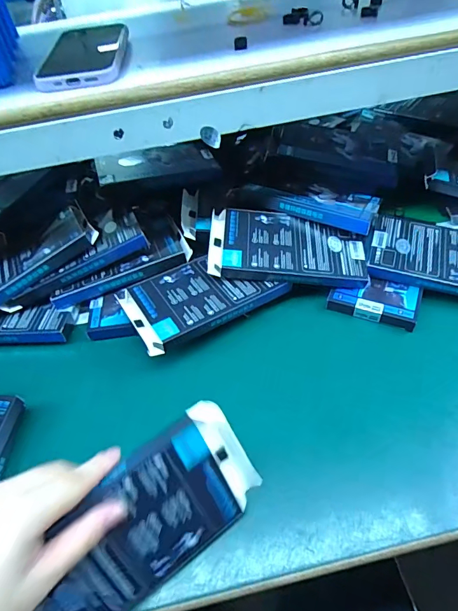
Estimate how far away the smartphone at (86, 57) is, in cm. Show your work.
Edges: (34, 74), (124, 63)
True span across the line of sight: about 9.2 cm
Span in pixels = sqrt((124 - 34)^2 + (74 - 63)^2) = 91 px
Focal length: about 390 px
Depth = focal length * true span / span in pixels = 390 * 9.2 / 91 = 39.4 cm
